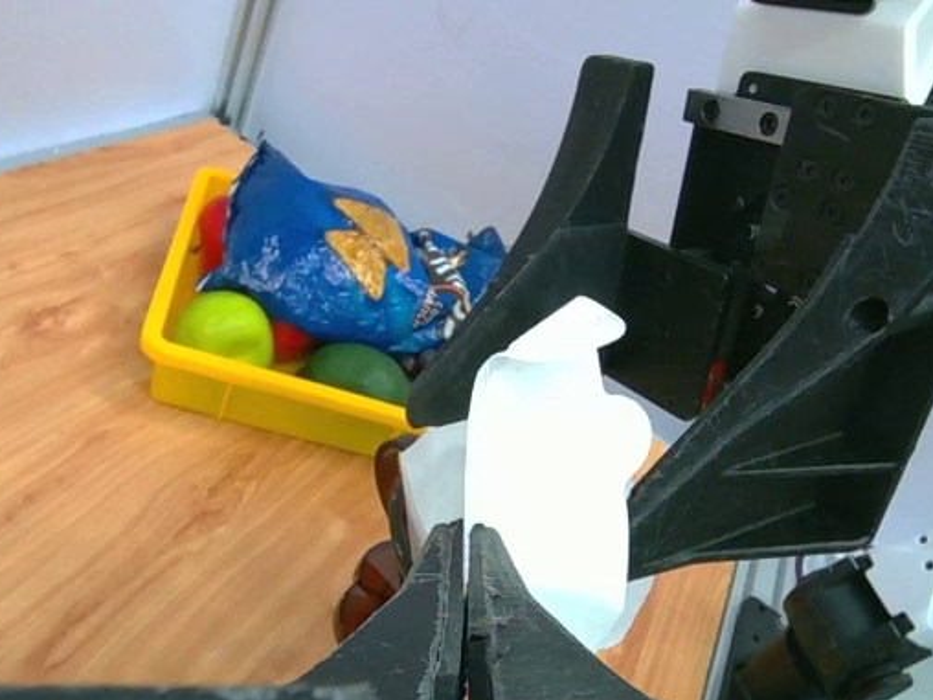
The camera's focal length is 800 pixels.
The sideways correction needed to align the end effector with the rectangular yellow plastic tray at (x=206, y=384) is 18 cm left.
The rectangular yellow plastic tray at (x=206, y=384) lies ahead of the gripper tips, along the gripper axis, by 30 cm.
